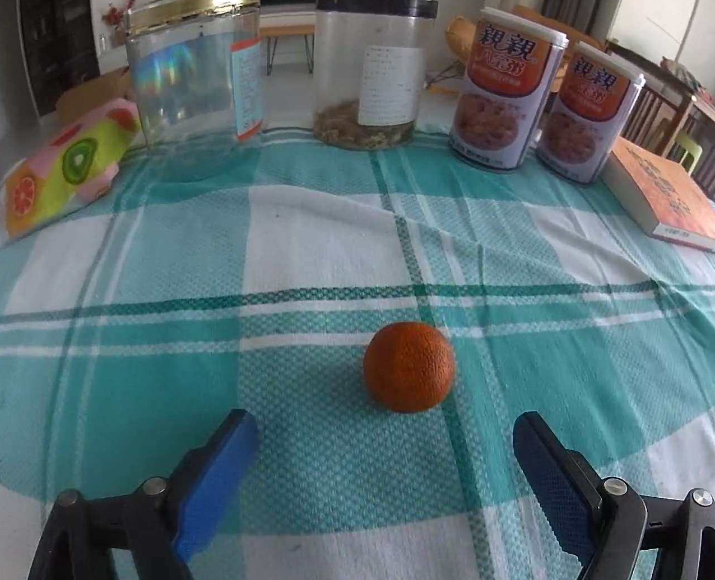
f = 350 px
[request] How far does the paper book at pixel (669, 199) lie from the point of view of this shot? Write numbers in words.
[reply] twenty-two centimetres
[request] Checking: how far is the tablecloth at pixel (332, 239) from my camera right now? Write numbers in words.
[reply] seventeen centimetres
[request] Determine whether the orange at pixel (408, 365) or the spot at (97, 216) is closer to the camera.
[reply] the orange at pixel (408, 365)
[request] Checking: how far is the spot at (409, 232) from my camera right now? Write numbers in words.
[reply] eighteen centimetres
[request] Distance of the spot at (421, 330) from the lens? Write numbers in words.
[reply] eleven centimetres
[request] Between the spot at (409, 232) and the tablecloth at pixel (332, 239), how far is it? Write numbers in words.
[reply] four centimetres
